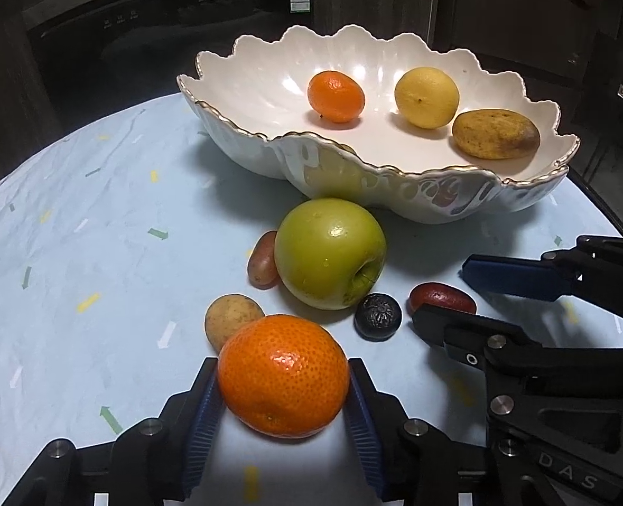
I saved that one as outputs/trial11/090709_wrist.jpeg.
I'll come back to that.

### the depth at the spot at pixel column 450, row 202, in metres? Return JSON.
{"value_m": 0.130}

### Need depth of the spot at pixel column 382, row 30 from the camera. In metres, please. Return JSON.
{"value_m": 0.645}

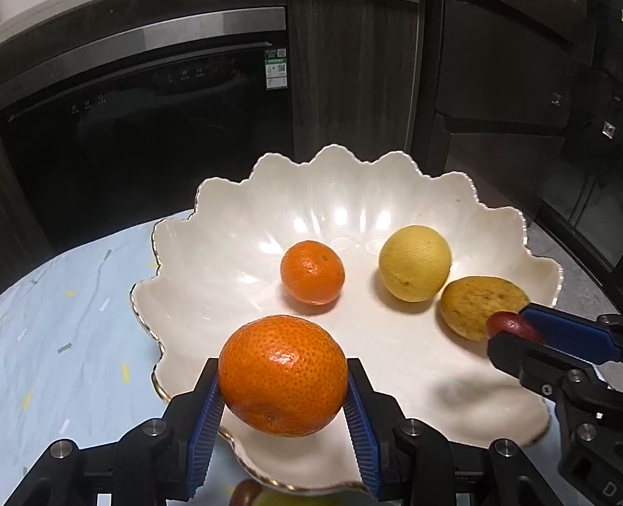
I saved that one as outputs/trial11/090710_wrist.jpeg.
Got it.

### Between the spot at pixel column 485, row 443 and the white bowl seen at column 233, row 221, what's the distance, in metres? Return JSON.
{"value_m": 0.237}

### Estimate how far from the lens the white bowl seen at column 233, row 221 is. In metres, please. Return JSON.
{"value_m": 0.261}

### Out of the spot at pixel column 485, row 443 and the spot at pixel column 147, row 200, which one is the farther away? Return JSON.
{"value": "spot at pixel column 147, row 200"}

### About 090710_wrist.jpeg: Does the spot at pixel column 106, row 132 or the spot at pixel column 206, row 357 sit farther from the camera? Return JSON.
{"value": "spot at pixel column 106, row 132"}

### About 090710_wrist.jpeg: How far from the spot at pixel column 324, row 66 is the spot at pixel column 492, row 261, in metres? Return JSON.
{"value_m": 0.549}

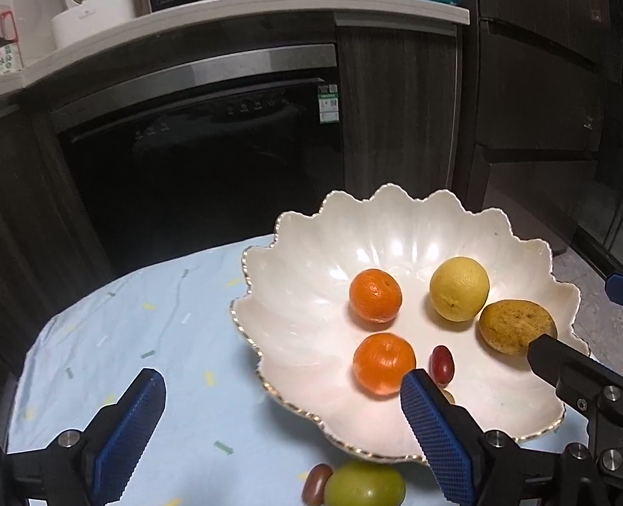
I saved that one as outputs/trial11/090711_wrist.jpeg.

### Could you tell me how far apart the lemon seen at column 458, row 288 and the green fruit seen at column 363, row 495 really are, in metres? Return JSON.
{"value_m": 0.173}

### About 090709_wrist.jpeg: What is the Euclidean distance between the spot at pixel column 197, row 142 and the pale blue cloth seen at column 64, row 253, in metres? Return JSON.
{"value_m": 0.138}

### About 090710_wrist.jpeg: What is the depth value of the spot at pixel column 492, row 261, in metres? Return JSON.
{"value_m": 0.239}

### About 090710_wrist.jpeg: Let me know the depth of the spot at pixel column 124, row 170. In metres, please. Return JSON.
{"value_m": 0.564}

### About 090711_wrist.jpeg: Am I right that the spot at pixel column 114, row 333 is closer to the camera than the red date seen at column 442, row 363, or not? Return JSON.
{"value": false}

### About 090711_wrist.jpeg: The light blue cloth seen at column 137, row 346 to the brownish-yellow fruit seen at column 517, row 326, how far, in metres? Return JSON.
{"value_m": 0.338}

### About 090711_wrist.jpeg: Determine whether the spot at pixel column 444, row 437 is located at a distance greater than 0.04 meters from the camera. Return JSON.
{"value": true}

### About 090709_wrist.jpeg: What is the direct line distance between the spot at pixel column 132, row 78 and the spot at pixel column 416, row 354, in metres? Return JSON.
{"value_m": 0.714}

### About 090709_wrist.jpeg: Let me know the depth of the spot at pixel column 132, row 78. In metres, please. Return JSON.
{"value_m": 0.537}

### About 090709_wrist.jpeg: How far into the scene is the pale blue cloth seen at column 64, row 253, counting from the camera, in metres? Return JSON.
{"value_m": 0.167}

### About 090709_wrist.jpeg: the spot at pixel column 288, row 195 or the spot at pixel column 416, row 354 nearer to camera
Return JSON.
{"value": "spot at pixel column 416, row 354"}

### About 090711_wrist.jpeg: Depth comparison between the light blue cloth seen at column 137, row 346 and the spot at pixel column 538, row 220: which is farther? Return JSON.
{"value": "spot at pixel column 538, row 220"}

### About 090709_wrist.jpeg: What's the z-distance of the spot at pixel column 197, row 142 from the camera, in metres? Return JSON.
{"value_m": 0.247}

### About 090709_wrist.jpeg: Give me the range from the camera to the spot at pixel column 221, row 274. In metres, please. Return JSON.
{"value_m": 0.162}

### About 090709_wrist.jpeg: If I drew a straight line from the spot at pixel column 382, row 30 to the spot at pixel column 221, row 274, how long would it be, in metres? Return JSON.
{"value_m": 0.771}

